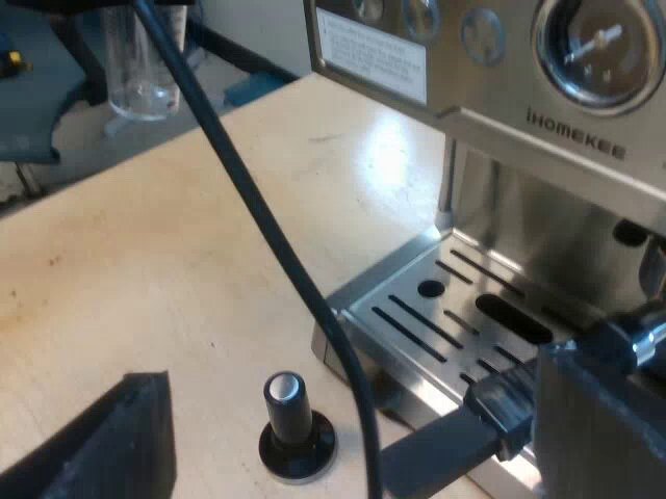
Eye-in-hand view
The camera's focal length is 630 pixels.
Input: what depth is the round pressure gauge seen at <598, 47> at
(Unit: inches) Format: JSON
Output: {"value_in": 7.6}
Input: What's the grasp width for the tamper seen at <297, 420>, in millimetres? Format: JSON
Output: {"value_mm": 44}
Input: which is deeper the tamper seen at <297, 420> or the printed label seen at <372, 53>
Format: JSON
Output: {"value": "tamper"}
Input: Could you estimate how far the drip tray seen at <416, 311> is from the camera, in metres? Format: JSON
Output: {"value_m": 0.423}
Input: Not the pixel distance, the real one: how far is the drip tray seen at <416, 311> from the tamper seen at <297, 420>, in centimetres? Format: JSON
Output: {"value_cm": 10.8}
